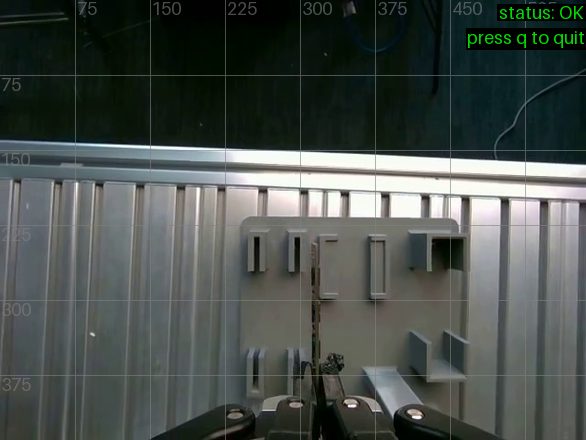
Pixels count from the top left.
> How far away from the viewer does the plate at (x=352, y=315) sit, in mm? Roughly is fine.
Approximately 341 millimetres.
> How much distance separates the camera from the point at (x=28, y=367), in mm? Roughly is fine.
Approximately 341 millimetres.
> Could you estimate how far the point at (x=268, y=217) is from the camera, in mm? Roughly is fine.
Approximately 341 millimetres.
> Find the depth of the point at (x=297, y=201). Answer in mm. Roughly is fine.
Approximately 348 millimetres.
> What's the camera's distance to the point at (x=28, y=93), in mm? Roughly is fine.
Approximately 1181 millimetres.
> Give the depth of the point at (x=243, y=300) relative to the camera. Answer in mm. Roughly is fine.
Approximately 339 millimetres.
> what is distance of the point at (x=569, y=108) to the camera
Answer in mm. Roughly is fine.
Approximately 1224 millimetres.
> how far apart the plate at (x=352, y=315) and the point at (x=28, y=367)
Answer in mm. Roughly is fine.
Approximately 311 millimetres.
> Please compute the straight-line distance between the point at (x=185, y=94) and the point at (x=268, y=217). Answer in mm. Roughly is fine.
Approximately 996 millimetres.
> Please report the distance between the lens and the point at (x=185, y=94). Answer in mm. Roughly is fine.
Approximately 1183 millimetres.
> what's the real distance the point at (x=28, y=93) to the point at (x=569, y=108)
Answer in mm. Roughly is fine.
Approximately 1813 millimetres.
